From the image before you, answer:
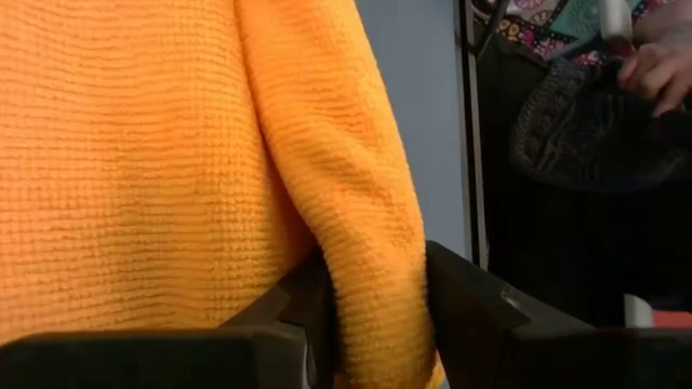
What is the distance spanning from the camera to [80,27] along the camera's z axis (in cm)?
8.2

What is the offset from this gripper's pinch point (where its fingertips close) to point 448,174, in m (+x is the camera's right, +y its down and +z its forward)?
(0.037, -0.030, 0.058)

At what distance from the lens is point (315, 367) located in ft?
0.22

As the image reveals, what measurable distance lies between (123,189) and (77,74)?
0.03m

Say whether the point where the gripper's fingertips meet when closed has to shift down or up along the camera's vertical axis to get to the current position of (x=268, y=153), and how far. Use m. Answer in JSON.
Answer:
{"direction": "up", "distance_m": 0.031}

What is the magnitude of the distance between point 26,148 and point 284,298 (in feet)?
0.20

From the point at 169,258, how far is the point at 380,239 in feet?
0.17

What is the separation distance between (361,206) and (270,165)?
28mm

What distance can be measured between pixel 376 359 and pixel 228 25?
95mm

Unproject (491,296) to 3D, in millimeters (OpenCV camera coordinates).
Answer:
(28, 20, 69)

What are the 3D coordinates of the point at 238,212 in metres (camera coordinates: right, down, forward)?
(-0.027, 0.004, 0.087)

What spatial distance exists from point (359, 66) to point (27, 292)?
3.46 inches

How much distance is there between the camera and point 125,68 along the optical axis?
8.5cm

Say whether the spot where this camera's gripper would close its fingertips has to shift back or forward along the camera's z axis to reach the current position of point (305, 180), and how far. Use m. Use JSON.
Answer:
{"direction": "back", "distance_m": 0.023}

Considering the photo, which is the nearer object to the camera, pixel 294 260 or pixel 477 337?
pixel 477 337

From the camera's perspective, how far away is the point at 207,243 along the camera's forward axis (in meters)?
0.09

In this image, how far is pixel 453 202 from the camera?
0.17m

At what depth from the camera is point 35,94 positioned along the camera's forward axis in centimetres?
7.4

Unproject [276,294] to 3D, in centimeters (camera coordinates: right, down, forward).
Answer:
(-1.5, 2.0, 7.1)

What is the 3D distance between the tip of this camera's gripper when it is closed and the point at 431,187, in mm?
61

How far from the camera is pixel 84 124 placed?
0.08 meters

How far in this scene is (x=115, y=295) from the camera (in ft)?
0.27

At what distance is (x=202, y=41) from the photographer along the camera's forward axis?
0.294 feet
